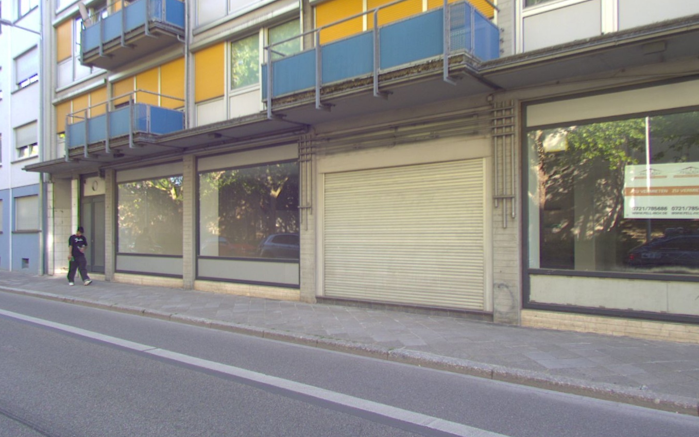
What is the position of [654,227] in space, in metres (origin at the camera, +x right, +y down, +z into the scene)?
(10.69, 0.33, 19.53)

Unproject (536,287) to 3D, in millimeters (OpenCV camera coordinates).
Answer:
(2778, 1010, 8088)

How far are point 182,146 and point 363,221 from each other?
17.5 ft

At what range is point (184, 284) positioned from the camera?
504 inches

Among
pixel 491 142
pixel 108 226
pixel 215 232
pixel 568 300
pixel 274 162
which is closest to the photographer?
pixel 568 300

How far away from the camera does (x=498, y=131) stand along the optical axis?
27.2ft

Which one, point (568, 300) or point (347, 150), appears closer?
point (568, 300)

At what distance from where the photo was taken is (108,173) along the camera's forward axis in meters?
15.2

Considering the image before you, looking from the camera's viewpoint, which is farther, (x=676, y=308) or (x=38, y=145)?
(x=38, y=145)

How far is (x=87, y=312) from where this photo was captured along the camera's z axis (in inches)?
405

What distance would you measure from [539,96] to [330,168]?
3970 mm

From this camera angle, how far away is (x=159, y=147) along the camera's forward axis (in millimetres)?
12378

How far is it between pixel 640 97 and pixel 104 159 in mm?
12869

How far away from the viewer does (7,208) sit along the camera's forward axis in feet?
65.0

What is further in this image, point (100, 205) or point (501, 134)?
point (100, 205)

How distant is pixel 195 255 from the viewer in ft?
42.1

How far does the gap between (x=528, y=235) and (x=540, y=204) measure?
0.79 m

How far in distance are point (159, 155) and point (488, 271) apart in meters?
9.29

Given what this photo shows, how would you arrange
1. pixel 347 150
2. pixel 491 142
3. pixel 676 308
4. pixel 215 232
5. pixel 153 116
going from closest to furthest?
pixel 676 308, pixel 491 142, pixel 347 150, pixel 153 116, pixel 215 232

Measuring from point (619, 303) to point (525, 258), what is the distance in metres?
1.34

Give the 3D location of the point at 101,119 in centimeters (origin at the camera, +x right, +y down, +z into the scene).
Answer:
(-646, -253, 1281)

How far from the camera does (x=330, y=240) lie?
1027 cm

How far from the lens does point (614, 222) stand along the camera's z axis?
1447 centimetres
